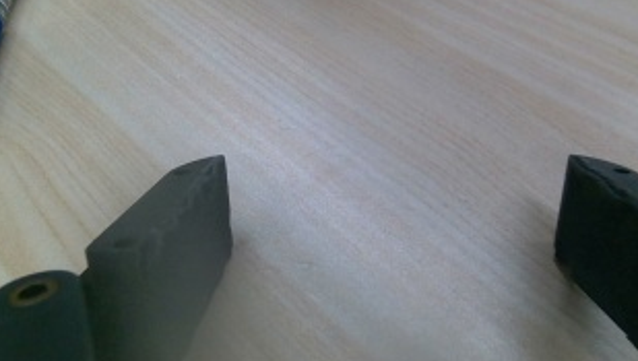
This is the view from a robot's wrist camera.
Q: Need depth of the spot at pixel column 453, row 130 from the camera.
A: About 11.6 centimeters from the camera.
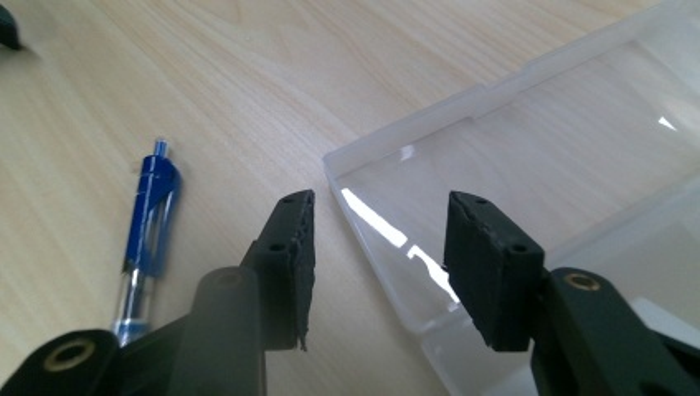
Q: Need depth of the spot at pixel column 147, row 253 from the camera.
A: About 13.6 centimeters from the camera.
